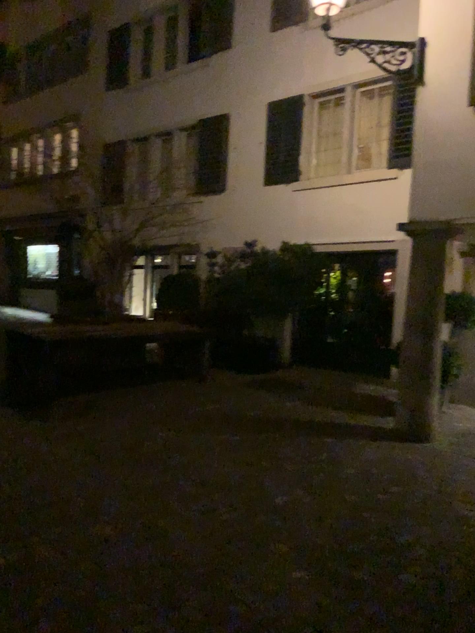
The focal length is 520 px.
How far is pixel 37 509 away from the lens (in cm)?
321

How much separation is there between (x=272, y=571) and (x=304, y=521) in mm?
652

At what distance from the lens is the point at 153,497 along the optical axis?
3578 millimetres

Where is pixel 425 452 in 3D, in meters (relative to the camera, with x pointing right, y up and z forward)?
(1.80, -1.36, 4.98)

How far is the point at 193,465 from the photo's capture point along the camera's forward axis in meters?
4.24

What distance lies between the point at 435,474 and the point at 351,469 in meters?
0.71

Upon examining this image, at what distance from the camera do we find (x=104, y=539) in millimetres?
2930

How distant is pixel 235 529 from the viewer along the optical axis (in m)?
3.22

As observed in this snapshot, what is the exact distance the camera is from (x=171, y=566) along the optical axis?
2.72 metres

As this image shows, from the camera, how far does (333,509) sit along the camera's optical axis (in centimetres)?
358

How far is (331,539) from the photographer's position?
316 centimetres

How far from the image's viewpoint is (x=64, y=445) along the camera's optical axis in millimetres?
4422

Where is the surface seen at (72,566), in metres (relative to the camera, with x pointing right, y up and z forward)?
(-0.83, -1.30, 2.63)

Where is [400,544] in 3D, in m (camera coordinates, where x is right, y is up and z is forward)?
(0.99, -1.41, 3.14)
